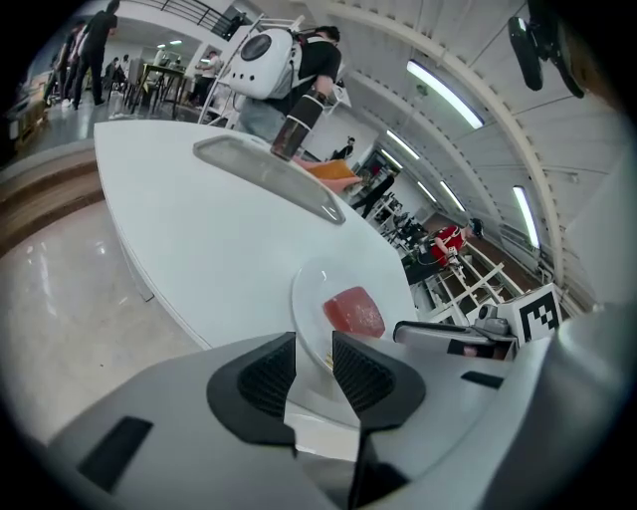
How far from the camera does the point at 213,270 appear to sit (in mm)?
110

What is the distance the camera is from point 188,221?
0.393 feet

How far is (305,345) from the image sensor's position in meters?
0.117

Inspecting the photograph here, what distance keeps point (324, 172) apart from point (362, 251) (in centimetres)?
157.4

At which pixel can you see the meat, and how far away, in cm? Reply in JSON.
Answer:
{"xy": [353, 311], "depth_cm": 14.3}

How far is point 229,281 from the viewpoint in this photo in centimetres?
11.4

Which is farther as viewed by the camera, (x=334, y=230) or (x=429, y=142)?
(x=429, y=142)

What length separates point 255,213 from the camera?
0.191 meters

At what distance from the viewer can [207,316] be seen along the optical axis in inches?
3.42

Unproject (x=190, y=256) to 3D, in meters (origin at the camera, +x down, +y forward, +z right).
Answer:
(0.001, 0.103, -0.105)

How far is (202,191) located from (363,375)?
0.240 m

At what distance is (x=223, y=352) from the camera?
6.6cm

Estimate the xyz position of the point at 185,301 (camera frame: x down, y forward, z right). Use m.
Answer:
(0.032, 0.082, -0.091)

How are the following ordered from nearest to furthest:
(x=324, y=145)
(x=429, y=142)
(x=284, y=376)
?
(x=284, y=376) < (x=429, y=142) < (x=324, y=145)

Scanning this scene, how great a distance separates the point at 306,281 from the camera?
0.537 ft

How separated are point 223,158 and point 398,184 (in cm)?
515.0

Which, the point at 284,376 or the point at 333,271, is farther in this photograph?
the point at 333,271

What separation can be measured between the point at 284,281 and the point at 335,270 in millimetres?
87
